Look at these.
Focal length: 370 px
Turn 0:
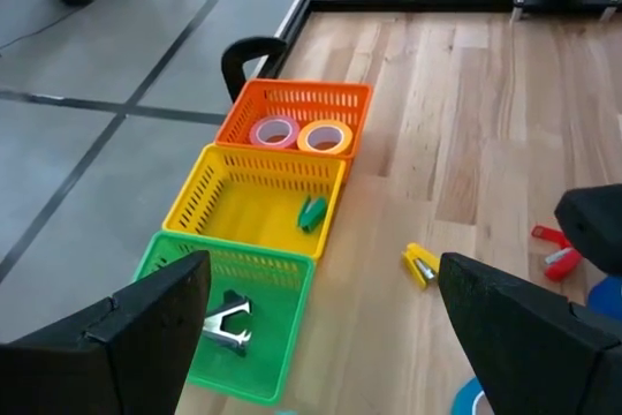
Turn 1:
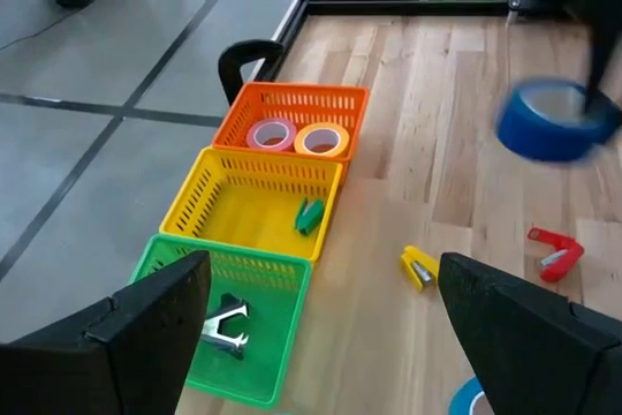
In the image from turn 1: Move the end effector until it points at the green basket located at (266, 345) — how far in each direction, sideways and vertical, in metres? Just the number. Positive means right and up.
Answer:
-0.034, -0.165
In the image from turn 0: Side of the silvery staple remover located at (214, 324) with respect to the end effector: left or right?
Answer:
left
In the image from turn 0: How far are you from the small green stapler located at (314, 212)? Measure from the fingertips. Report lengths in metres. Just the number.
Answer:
0.269
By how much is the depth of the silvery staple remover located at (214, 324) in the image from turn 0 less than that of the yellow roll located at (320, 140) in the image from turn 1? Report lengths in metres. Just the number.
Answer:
0.110
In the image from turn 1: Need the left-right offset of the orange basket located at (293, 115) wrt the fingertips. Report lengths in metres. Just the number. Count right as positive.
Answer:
-0.011
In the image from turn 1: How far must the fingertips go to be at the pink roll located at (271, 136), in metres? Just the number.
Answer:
0.363
